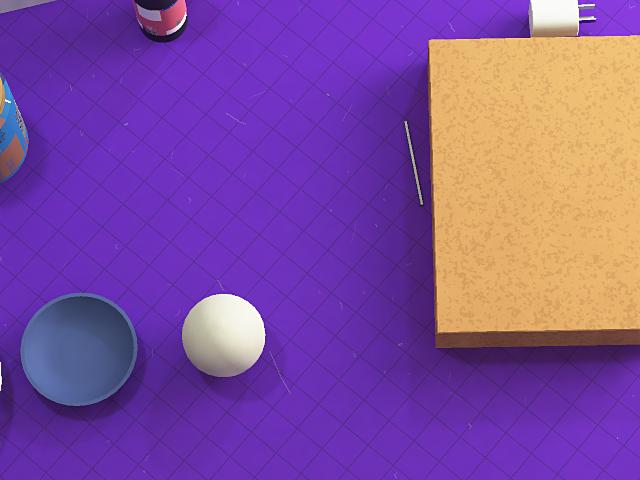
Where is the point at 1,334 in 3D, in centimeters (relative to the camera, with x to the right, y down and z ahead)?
(-26.1, 7.7, 176.3)

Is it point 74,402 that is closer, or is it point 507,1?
point 74,402

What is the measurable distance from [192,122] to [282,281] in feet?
0.527

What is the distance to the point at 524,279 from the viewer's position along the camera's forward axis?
171.9 cm

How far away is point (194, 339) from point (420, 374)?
18.9 centimetres

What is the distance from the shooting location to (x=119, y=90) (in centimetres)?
182.8

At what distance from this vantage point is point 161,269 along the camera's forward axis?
69.96 inches

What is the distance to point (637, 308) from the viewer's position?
1.709 meters

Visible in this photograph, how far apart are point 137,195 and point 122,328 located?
12.0 centimetres

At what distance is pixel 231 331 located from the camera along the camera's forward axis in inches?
66.58

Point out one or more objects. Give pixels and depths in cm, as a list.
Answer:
- plug (556, 18): 180.5 cm
- ball (223, 335): 169.0 cm

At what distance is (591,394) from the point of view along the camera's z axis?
1.735 meters

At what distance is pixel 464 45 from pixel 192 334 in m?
0.334

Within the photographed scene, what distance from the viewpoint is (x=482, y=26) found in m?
1.838

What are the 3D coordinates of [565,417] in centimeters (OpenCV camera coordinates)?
(19.7, 14.3, 173.0)

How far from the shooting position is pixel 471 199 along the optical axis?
1.741m
